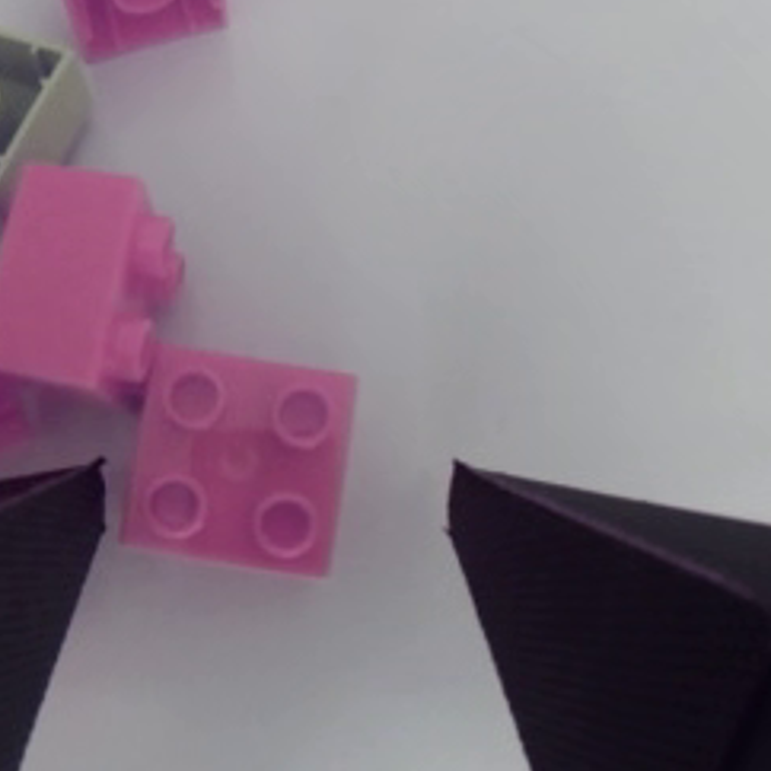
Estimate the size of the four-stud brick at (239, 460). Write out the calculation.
Physical size ≈ 3.1 cm
Edges: (137, 445), (342, 477)
Size in the image = √((342 − 137)² + (477 − 445)²) = 207 px
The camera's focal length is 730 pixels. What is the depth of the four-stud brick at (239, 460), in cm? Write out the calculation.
Depth = focal length × physical size ÷ size in the image = 730 × 3.1 ÷ 207 = 10.9 cm
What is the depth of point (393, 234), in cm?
13.5
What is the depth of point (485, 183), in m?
0.138
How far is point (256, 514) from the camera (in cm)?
10.0
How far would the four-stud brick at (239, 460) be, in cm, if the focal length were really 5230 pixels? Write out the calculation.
Depth = focal length × physical size ÷ size in the image = 5230 × 3.1 ÷ 207 = 78.3 cm
